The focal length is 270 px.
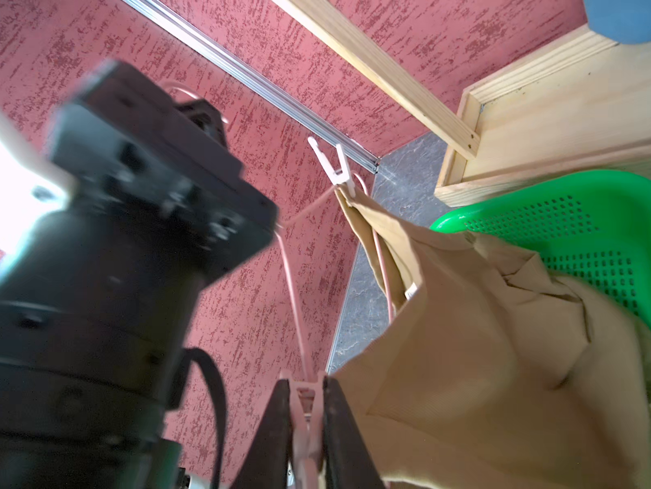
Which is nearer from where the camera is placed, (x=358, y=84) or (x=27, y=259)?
(x=27, y=259)

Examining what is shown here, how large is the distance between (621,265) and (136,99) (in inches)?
19.06

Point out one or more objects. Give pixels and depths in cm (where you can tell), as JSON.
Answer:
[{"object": "green basket", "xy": [636, 199]}, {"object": "pink clothespin", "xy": [305, 424], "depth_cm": 8.0}, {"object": "white clothespin", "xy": [343, 176]}]

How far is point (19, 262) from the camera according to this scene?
0.214ft

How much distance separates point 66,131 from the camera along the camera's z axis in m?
0.065

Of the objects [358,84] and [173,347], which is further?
[358,84]

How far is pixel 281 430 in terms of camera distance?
0.071 metres

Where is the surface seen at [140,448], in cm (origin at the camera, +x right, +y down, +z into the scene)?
(-4.5, 4.6, 6.4)

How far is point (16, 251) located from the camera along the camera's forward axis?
0.228 ft

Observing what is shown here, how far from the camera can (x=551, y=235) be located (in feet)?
1.307

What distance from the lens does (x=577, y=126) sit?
0.441 metres

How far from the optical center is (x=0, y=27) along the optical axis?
1.562 ft

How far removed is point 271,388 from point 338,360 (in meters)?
0.190

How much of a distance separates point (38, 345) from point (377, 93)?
77.0 cm

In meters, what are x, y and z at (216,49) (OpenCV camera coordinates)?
(-0.284, -0.471, 0.679)

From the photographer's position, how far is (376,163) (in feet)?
3.036

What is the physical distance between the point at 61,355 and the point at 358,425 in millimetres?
128

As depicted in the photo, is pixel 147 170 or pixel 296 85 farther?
pixel 296 85
